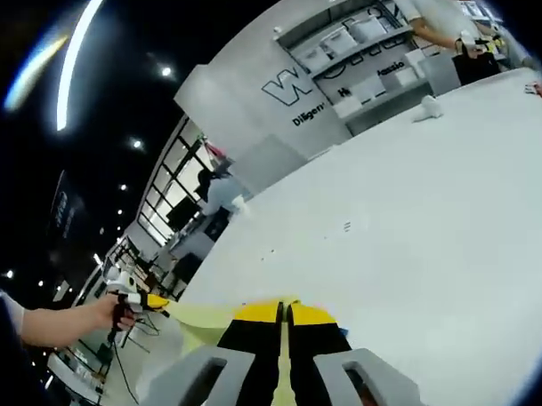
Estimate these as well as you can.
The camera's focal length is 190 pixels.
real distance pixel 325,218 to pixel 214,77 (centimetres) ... 273.9
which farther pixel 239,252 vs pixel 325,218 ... pixel 239,252
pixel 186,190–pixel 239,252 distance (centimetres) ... 422.1
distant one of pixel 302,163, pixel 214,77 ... pixel 214,77
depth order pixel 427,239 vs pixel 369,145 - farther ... pixel 369,145
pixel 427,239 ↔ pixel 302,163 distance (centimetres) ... 116.4
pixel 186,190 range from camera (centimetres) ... 430.3
